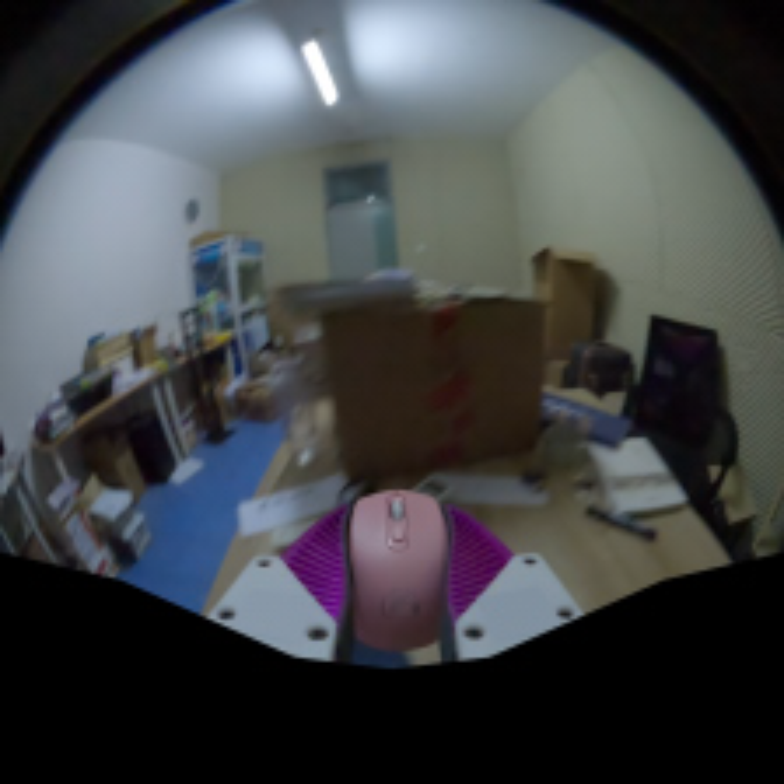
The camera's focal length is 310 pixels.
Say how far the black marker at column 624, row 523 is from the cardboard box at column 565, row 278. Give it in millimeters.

About 1966 mm

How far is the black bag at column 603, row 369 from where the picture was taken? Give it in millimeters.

About 1543 mm

